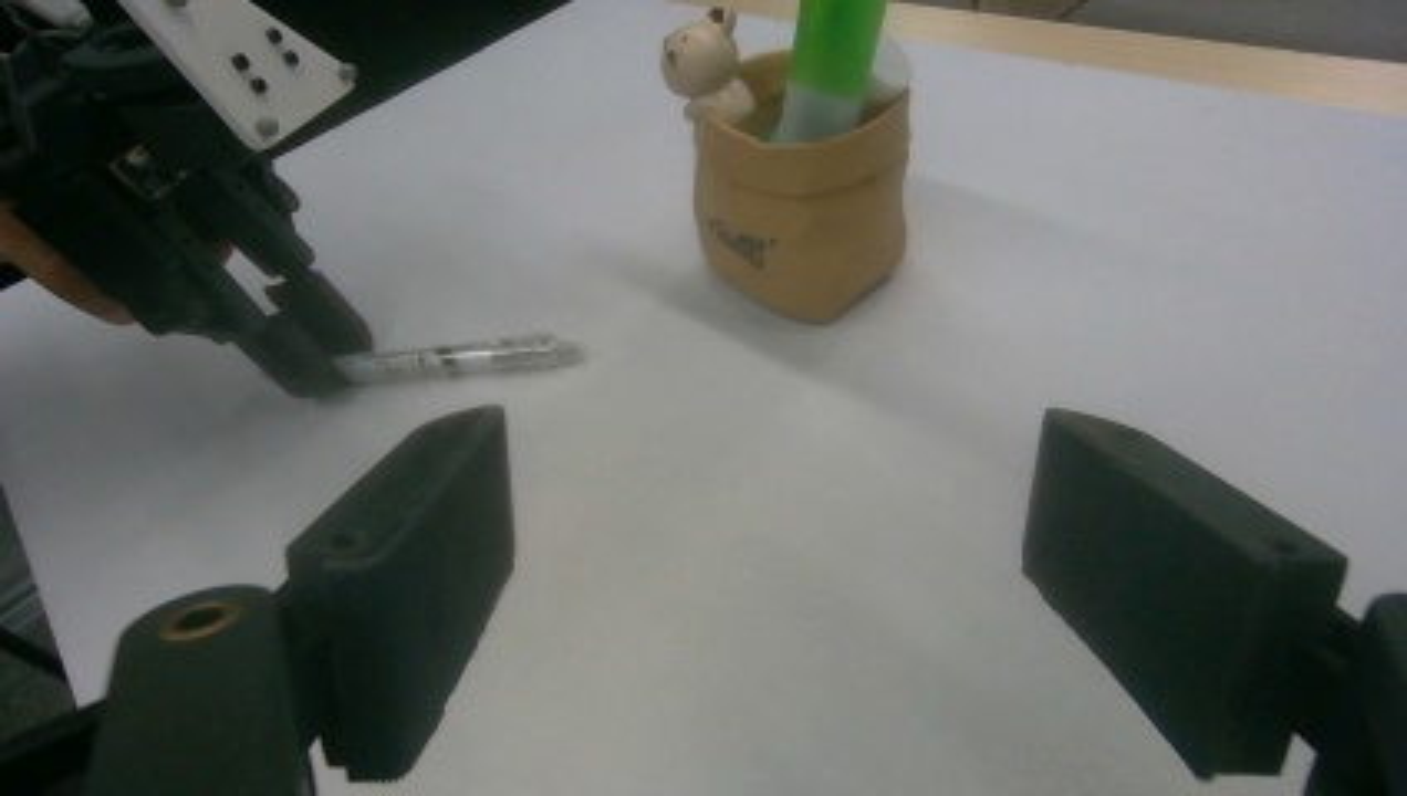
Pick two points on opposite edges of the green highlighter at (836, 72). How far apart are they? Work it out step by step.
Physical size ≈ 2.2 cm
Edges: (795, 63), (866, 79)
Apparent size = √((866 − 795)² + (79 − 63)²) = 73 px
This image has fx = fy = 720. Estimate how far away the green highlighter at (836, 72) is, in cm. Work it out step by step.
Distance from the camera = focal length × physical size ÷ apparent size = 720 × 2.2 ÷ 73 = 21.7 cm
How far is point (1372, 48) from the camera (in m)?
1.569
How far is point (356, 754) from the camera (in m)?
0.068
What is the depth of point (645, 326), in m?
0.299
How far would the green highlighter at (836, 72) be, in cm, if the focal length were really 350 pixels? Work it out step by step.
Distance from the camera = focal length × physical size ÷ apparent size = 350 × 2.2 ÷ 73 = 10.5 cm
